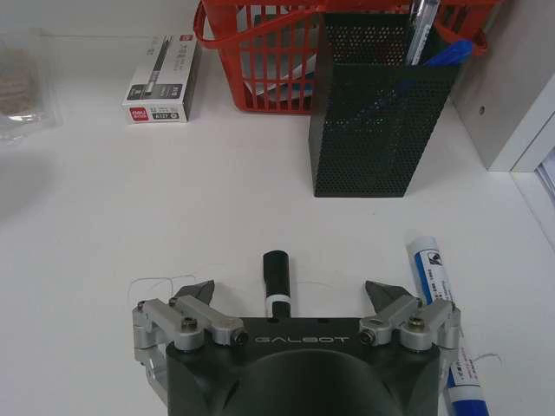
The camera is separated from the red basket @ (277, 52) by 27.6 centimetres.
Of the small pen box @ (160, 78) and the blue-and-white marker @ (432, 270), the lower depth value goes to the blue-and-white marker.
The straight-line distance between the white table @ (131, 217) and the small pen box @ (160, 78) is 16.0 centimetres.
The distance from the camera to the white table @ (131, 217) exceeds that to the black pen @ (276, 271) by 4.8 centimetres.
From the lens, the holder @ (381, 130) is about 22.0 centimetres away.
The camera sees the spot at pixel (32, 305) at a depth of 21.5 centimetres.
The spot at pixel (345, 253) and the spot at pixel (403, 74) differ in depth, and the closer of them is the spot at pixel (403, 74).
